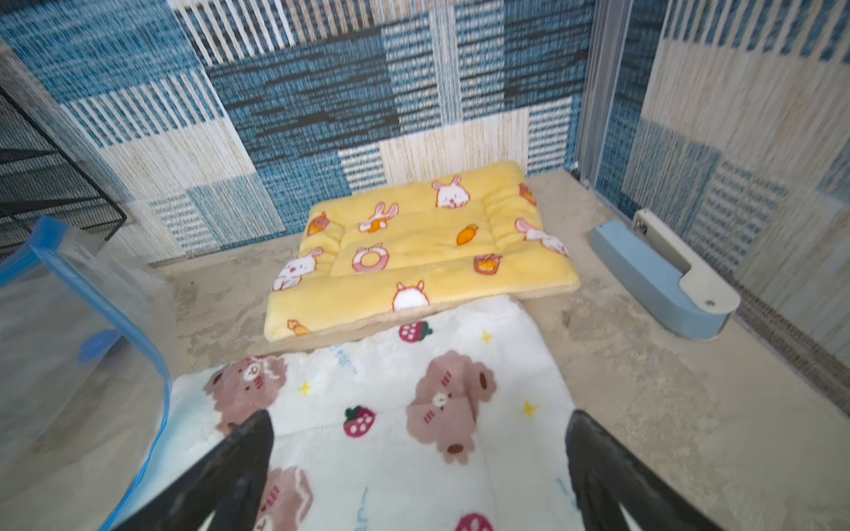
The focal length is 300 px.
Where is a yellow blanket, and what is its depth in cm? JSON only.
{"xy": [411, 249], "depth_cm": 39.6}
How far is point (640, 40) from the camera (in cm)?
38.5
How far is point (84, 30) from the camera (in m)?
0.38
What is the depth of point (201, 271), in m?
0.51
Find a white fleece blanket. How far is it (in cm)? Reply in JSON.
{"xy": [420, 417], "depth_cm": 24.4}
